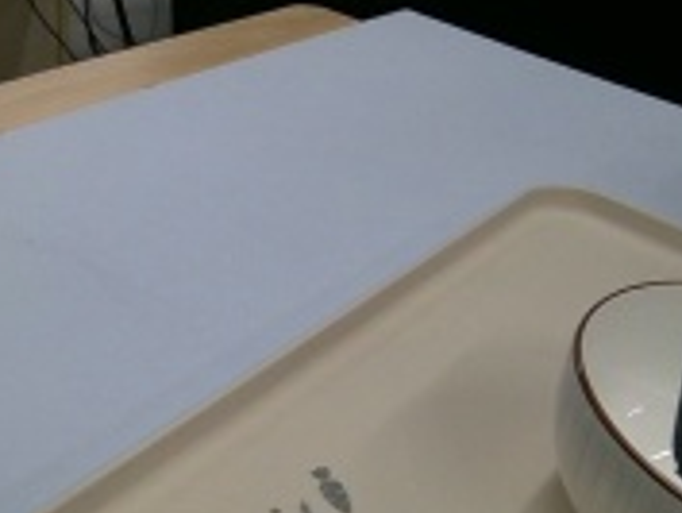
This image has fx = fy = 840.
1. I want the one farther from the camera, the point at (28, 445) or the point at (67, 167).
a. the point at (67, 167)
b. the point at (28, 445)
a. the point at (67, 167)
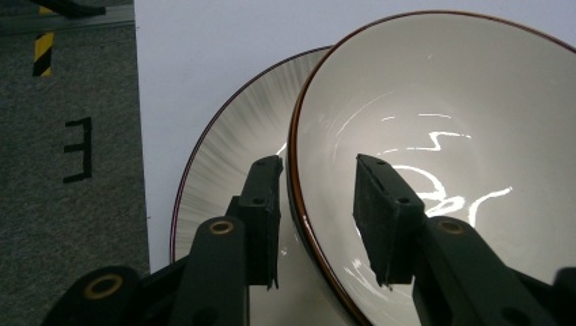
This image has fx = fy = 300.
2. I want the one farther from the camera, the point at (52, 78) or the point at (419, 120).
a. the point at (419, 120)
b. the point at (52, 78)
b. the point at (52, 78)
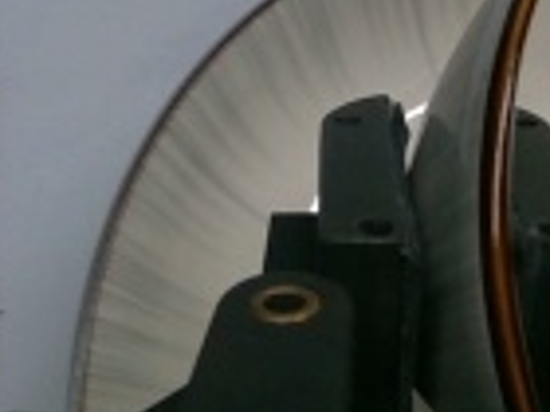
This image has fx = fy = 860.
3. I want the one farther from the camera, the point at (386, 331) or the plate located at (296, 103).
a. the point at (386, 331)
b. the plate located at (296, 103)
b. the plate located at (296, 103)
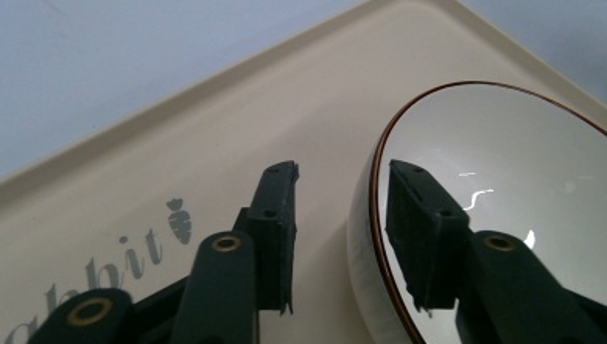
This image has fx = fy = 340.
4. I want the one farther from the camera, the bowl located at (525, 176) or the point at (58, 129).
a. the bowl located at (525, 176)
b. the point at (58, 129)
b. the point at (58, 129)
